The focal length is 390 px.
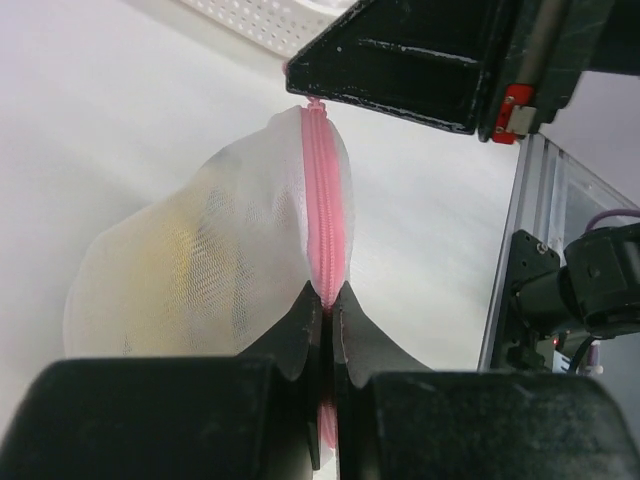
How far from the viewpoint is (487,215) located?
476 mm

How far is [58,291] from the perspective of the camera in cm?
26.1

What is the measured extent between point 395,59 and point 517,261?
14.74 inches

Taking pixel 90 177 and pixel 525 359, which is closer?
pixel 90 177

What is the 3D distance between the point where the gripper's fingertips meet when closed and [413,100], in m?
0.08

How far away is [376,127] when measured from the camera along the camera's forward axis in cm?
45.4

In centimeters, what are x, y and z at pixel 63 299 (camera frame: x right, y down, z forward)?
(-17.6, 4.0, 26.0)

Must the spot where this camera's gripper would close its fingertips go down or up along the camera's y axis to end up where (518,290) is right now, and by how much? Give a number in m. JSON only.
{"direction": "down", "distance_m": 0.035}

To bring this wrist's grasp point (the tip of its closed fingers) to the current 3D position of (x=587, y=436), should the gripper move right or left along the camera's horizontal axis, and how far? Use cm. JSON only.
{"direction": "right", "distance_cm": 1.9}

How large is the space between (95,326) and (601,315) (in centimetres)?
38.9

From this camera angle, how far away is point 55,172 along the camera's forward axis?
289 mm

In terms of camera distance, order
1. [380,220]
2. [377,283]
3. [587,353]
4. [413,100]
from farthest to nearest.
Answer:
[587,353] → [380,220] → [377,283] → [413,100]

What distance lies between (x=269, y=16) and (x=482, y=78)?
1.040 ft

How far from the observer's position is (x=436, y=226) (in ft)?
1.42

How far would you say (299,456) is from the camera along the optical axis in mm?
64

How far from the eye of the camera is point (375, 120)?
0.46 metres

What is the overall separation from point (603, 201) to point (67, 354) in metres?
0.70

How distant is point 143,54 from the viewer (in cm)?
36.2

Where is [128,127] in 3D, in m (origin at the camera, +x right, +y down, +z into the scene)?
(-0.166, -0.096, 0.328)

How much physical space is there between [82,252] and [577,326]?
1.428ft

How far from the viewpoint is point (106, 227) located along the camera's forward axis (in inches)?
11.37

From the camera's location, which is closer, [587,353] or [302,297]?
[302,297]

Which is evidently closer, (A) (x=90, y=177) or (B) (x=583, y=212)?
(A) (x=90, y=177)

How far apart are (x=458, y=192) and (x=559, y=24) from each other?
37.1cm

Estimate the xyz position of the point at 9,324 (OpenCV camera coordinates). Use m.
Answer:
(-0.199, 0.053, 0.243)

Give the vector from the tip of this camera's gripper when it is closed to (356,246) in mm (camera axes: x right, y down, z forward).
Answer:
(29, -14, 228)

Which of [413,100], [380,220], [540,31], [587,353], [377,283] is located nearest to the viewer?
[540,31]
